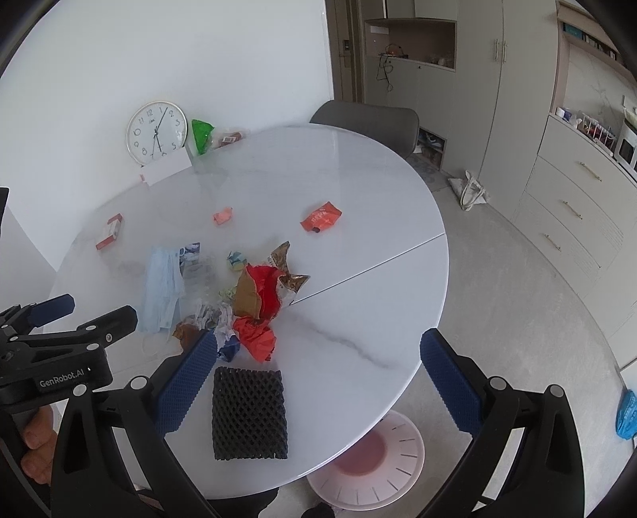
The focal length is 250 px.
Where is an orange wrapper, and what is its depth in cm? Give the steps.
Location: (323, 218)
Opposite edges: (305, 230), (337, 209)
Apparent size = √((337 − 305)² + (230 − 209)²) = 38 px
Real size ≈ 7.4 cm
Depth = focal length × real size / apparent size = 250 × 7.4 / 38 = 48.7 cm
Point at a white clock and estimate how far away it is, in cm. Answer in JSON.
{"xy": [158, 130], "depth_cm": 65.8}
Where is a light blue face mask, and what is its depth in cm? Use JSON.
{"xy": [164, 283], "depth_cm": 43.0}
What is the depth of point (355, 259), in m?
0.426
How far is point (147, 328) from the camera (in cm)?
36.5
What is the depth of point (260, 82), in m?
0.744
